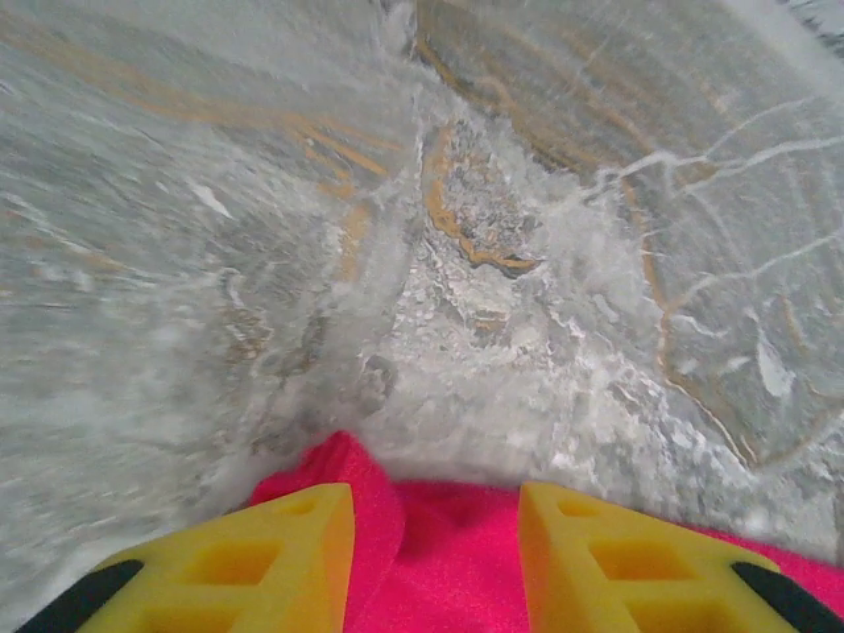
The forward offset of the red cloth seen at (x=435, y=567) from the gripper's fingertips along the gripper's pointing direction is 4.5 centimeters.
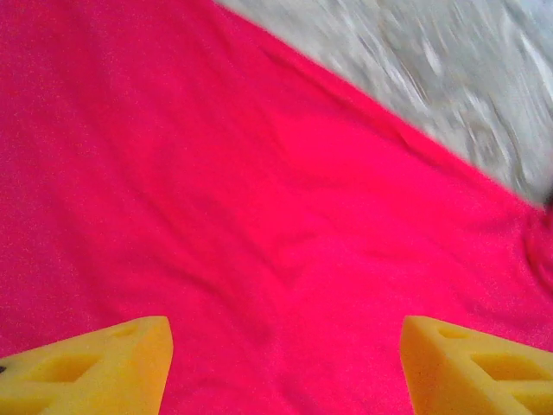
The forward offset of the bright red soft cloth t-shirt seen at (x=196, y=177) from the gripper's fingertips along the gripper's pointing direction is 11.8 centimeters.
